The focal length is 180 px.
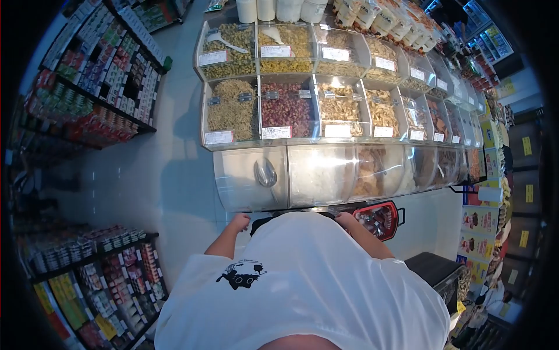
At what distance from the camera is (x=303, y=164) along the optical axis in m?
0.84

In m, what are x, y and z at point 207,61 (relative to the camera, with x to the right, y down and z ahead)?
(-0.226, -0.367, 0.447)

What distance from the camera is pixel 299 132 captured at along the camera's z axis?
0.60 metres

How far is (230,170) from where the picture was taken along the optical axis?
2.864 feet

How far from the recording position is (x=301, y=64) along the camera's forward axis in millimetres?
512

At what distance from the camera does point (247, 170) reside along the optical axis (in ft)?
2.89

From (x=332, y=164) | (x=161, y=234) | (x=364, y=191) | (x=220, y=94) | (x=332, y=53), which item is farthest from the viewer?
(x=161, y=234)

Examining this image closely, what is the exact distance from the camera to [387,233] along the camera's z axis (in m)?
1.30

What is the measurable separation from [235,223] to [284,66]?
1.926ft

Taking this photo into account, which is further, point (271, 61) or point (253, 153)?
point (253, 153)

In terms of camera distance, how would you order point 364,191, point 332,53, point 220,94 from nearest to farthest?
point 332,53, point 220,94, point 364,191

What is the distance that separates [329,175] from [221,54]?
27.57 inches

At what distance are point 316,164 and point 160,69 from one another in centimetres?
209.3

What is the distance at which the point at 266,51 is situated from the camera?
1.480 ft

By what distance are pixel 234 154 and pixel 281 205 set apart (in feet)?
1.12

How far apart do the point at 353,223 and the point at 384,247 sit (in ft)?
0.70

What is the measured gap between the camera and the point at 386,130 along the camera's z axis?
57.3 cm

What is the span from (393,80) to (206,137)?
76.6 cm

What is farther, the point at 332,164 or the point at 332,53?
the point at 332,164

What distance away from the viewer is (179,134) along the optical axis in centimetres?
160.9

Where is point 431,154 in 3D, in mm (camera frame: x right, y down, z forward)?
(1069, -166, 909)

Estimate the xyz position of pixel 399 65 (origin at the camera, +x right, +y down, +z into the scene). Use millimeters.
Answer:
(507, -473, 513)
